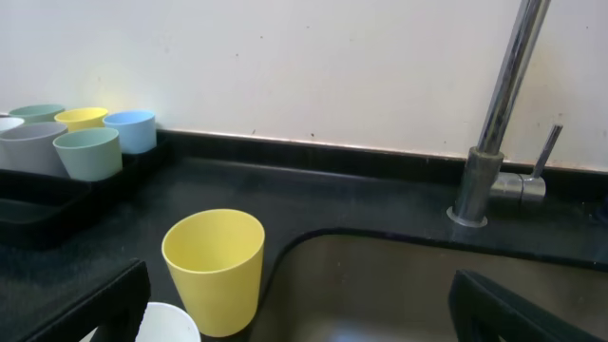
Left or right: which way must the jaws travel to line up with the faucet at (499,113)? Right
Along the approach axis only, how far from the fingertips to the faucet at (499,113)? About 252 mm
